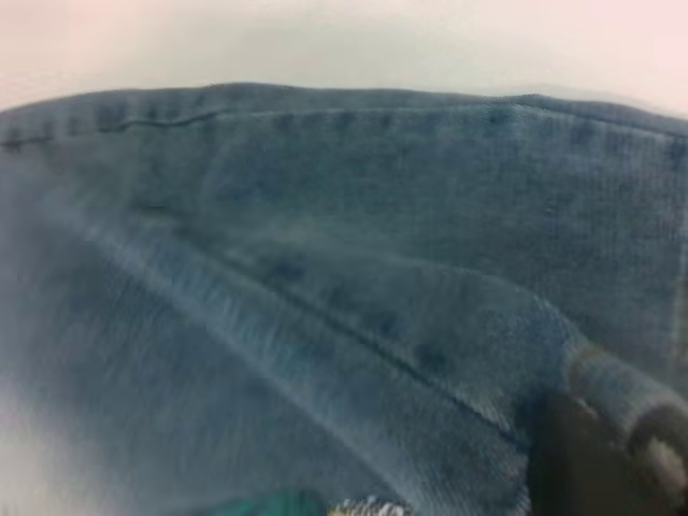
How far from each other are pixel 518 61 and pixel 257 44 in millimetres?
148

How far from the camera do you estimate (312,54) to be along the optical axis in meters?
0.343

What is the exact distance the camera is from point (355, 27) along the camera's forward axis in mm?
335

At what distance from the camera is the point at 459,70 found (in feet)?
0.976

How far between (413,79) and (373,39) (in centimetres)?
3.3

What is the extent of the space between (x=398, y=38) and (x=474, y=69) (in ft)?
0.153

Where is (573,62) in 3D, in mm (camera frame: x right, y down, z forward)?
(98, -84, 276)

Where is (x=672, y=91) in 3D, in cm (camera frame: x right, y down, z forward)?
(12.9, -6.6, 25.4)

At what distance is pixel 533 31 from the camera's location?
28.8 cm

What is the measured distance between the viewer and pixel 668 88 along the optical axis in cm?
25.6

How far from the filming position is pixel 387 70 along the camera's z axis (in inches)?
12.47

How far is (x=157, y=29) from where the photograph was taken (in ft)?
1.341

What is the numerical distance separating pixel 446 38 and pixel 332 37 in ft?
0.211

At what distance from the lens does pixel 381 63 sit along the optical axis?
1.049 ft

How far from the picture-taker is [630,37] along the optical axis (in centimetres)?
26.7

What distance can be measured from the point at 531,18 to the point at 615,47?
4.0 cm

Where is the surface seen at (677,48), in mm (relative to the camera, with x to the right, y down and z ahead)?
(133, -84, 258)
